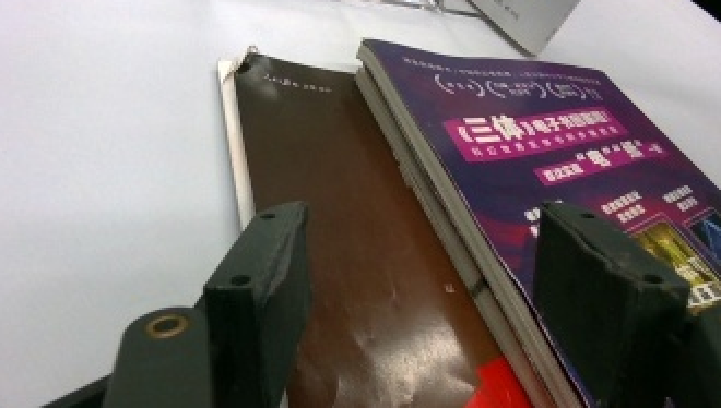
Seen from the camera, which is farther off, pixel (615, 339) or pixel (9, 180)? Return JSON. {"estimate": "pixel (9, 180)"}
From this vantage point, how far off is pixel (606, 341)? Measure in mm. No need to be exact. Return JSON. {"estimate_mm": 78}
Give me the range from the camera to pixel (103, 103). Measure in mm. No need to be exact. Return JSON. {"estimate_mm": 188}
What's the range from the camera to pixel (18, 55)? Measure in mm. No need to be exact. Return JSON. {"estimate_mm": 192}
Tell me how far it is between pixel (18, 55) and pixel (103, 103). Measure in mm. No need to be exact. Return JSON. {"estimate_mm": 41}
How distant is pixel (606, 341) from pixel (9, 180)? Measure in mm. No need to be exact. Return JSON. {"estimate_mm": 174}
Tell me the distance between the camera and pixel (265, 9). Measure in mm. No need to be exact. Return JSON. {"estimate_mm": 271}
Say the depth of pixel (348, 12). Measure in mm. No need to be exact. Return JSON. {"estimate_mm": 298}
